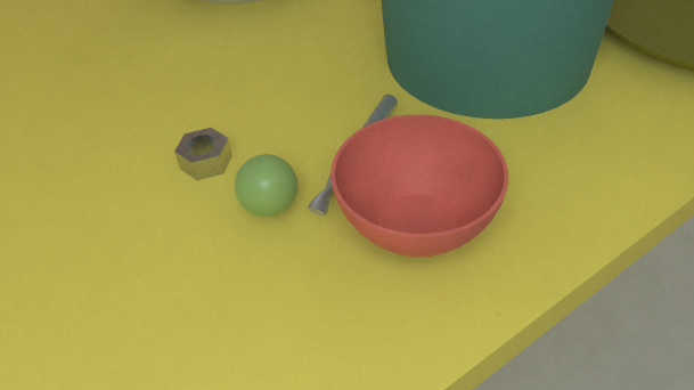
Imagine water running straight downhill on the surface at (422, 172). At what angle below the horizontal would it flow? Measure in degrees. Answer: 51
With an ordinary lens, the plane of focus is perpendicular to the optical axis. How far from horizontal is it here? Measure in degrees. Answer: 44
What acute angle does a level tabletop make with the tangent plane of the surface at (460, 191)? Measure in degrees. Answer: 51
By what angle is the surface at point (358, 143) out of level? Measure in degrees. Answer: 79
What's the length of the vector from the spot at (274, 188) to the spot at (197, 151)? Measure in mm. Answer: 97
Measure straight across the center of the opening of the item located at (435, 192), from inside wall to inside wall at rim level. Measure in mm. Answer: 96
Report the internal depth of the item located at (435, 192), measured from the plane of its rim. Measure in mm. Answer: 45
